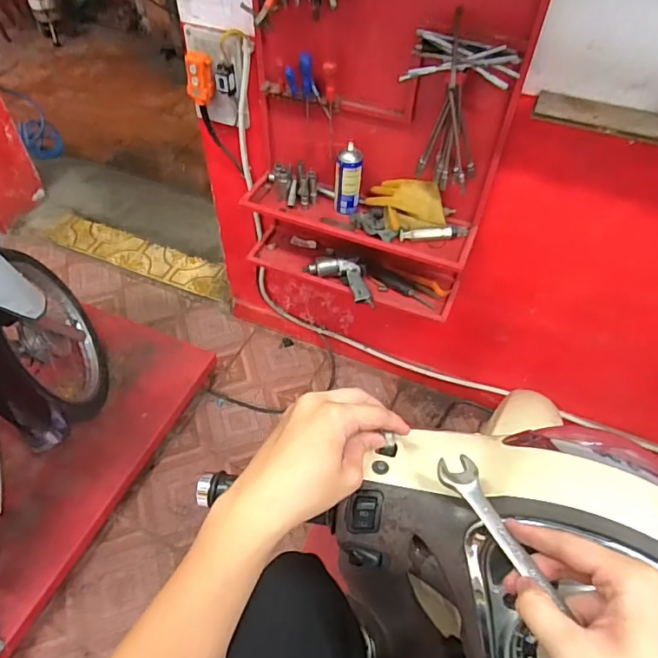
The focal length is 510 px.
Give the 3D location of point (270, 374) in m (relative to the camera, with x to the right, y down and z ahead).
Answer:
(-0.215, 0.167, 1.856)

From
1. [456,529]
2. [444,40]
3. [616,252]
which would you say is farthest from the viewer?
[616,252]

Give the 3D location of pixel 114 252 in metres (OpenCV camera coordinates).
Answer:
(-0.907, -0.324, 2.133)

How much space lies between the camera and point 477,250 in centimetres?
141.6

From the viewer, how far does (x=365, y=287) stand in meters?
1.347

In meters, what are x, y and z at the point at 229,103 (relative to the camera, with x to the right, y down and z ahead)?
(-0.246, -0.559, 1.253)

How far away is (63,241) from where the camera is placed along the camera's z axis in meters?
2.162

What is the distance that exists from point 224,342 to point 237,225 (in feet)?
1.538

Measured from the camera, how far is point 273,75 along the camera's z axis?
3.780 ft

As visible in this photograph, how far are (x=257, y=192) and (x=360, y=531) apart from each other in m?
1.100

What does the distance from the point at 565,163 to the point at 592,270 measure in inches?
11.11

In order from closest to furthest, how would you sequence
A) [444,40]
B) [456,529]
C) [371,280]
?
1. [456,529]
2. [444,40]
3. [371,280]

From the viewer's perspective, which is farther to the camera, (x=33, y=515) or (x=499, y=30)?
(x=33, y=515)

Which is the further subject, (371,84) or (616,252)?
(616,252)

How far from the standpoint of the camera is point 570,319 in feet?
4.506

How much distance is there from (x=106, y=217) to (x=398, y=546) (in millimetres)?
2199

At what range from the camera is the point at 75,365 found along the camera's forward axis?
157.5cm

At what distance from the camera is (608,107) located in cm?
95.1

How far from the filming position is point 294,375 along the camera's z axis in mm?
1872

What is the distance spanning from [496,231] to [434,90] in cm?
42.8

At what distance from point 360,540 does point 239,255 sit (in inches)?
54.39

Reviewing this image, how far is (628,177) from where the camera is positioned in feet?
3.541

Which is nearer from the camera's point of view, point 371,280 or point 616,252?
point 616,252
